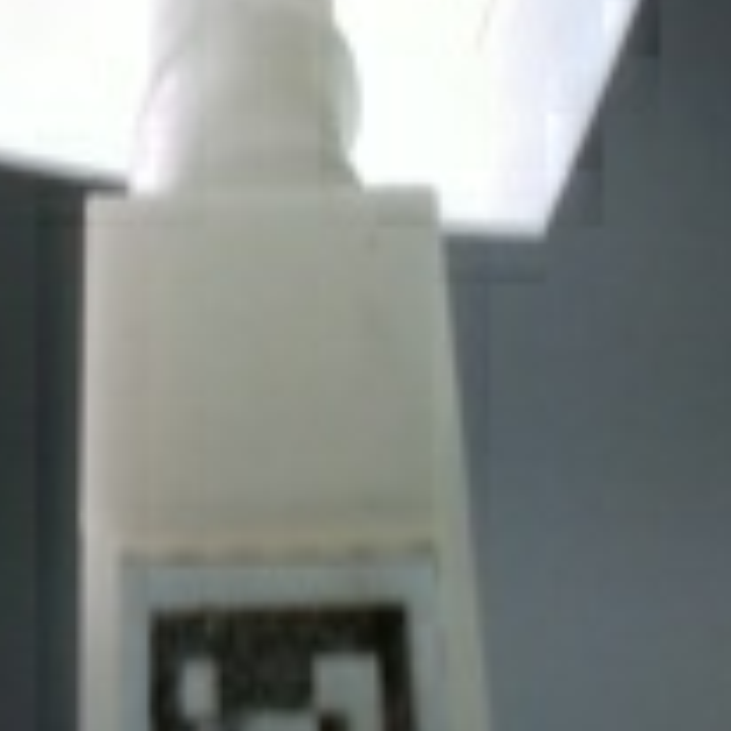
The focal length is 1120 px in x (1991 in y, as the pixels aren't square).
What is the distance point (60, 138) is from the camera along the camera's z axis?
15.4 cm

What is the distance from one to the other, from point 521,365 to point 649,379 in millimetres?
29

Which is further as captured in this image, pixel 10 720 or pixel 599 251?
pixel 10 720

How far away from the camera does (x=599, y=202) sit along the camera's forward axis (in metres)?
0.224

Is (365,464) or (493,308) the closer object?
(365,464)

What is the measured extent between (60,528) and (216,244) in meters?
0.171

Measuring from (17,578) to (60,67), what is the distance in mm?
117

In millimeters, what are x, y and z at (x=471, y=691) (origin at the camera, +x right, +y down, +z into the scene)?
(7, 13, 78)

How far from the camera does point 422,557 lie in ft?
0.260

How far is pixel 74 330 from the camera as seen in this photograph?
0.214m

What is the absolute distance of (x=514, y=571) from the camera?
10.92 inches

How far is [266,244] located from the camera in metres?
0.083

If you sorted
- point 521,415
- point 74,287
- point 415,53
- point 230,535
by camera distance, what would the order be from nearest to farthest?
point 230,535
point 415,53
point 74,287
point 521,415

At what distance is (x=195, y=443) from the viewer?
78mm

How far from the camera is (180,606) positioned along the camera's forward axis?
76 mm

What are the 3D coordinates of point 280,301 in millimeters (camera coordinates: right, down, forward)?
(-6, -3, 82)

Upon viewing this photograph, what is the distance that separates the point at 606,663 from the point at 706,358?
0.069 metres

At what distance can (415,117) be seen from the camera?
16.5cm

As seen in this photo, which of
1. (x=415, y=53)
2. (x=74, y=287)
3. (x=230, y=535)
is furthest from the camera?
(x=74, y=287)

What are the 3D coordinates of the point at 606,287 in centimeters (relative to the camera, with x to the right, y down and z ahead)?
(4.8, -0.9, 23.6)

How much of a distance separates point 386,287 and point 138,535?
0.021 metres

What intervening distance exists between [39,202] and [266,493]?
0.133m

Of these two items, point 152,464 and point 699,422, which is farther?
point 699,422
